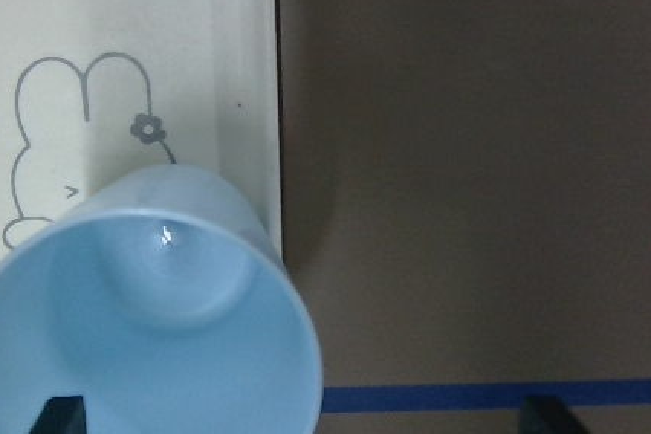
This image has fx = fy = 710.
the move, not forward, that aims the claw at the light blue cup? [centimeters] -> About 4.6 cm to the left and 0.0 cm up.
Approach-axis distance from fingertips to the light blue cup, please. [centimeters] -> Estimated 7.1 cm.
